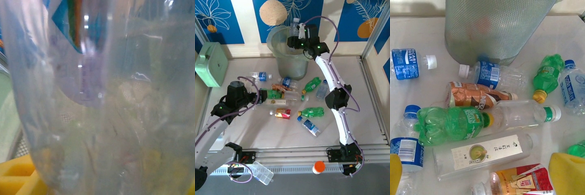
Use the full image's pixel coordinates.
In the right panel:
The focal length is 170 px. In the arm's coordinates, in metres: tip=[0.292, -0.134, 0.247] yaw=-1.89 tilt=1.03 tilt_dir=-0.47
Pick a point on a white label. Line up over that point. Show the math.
White label: pixel (484, 155)
Going straight down, the gripper lands at: (444, 190)
Error right in the picture: about 0.057 m
Error up in the picture: about 0.048 m
Picture right, in the arm's axes = (cos(yaw), sin(yaw)) = (cos(-1.89), sin(-1.89)) = (-0.314, -0.949)
Picture up, in the arm's axes = (-sin(yaw), cos(yaw)) = (0.949, -0.314)
Move = error right * picture right + error up * picture up = 0.057 * (-0.314, -0.949) + 0.048 * (0.949, -0.314) = (0.028, -0.069) m
Target = tip + move = (0.292, -0.134) + (0.028, -0.069) = (0.320, -0.203) m
Distance to move = sqrt(0.028^2 + (-0.069)^2) = 0.074 m
Already lined up (within 0.02 m)? 0.074 >= 0.02, so no
